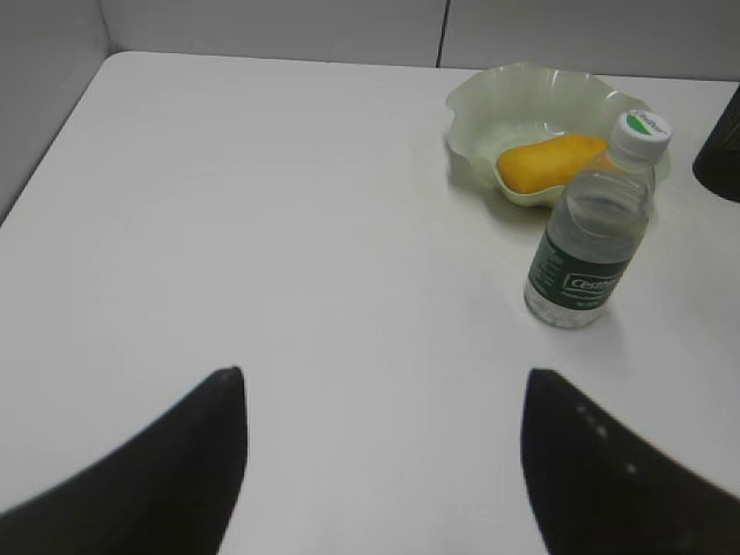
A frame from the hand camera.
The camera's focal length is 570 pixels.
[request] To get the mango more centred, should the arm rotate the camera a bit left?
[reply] no
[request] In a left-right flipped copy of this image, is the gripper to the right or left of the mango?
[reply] right
